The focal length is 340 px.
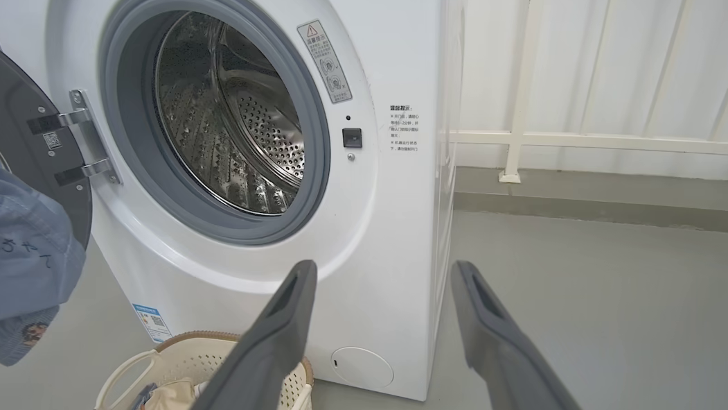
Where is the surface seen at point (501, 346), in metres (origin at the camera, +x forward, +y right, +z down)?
(0.073, 0.030, 0.030)

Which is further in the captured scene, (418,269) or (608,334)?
(608,334)

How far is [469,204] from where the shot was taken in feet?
3.683

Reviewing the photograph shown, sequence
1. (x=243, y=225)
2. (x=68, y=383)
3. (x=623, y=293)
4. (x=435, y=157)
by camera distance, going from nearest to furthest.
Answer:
(x=435, y=157), (x=243, y=225), (x=68, y=383), (x=623, y=293)

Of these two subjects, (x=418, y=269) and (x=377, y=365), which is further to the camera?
(x=377, y=365)

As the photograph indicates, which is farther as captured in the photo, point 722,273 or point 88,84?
point 722,273

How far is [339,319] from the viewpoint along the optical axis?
487mm

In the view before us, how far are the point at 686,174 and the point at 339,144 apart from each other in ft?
4.217

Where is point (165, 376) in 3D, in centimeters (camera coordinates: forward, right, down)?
(53.3, -31.2, 26.9)

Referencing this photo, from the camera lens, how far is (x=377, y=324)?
1.539 ft

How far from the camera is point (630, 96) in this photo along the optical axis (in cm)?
96.6

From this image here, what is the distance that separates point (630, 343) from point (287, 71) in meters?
0.752

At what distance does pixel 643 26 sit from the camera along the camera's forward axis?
0.886m

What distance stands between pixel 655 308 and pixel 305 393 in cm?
73.5

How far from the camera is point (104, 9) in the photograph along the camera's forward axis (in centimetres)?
37.9

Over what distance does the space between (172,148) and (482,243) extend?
784 mm

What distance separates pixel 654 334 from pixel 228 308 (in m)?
0.785

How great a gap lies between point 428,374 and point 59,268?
0.459 metres

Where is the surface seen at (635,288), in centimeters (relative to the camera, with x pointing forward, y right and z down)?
(74.8, 61.5, 19.0)

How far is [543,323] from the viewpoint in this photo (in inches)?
26.85

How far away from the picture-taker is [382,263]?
1.370 feet

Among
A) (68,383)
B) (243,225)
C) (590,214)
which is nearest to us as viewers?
(243,225)

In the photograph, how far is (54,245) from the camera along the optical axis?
23.5cm
